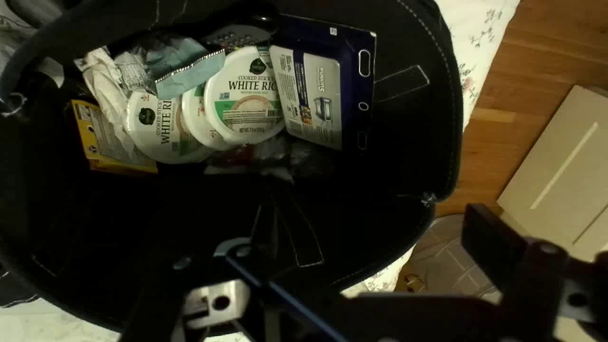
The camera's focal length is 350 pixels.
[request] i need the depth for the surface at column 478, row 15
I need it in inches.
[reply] 20.4in.
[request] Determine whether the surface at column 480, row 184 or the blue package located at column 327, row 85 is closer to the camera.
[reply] The blue package located at column 327, row 85.
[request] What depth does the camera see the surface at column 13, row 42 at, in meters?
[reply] 0.381m.
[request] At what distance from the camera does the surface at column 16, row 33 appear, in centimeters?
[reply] 39.0cm.
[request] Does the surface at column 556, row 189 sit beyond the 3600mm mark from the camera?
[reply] No.
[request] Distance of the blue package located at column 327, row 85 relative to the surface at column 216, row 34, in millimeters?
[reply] 132mm.
